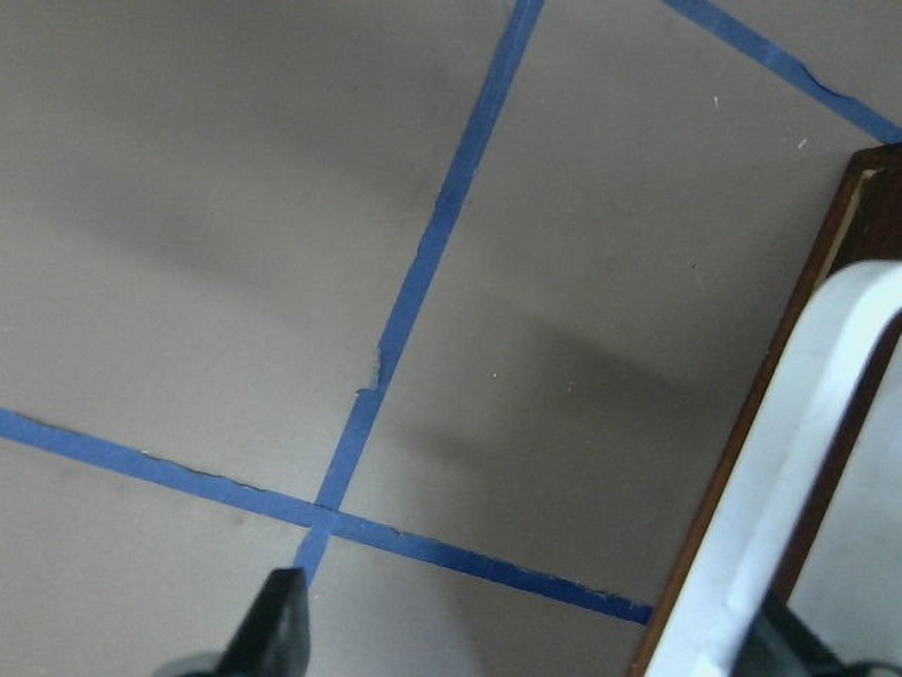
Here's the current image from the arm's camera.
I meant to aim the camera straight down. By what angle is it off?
around 16 deg
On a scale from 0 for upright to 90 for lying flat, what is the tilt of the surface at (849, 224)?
around 2 deg
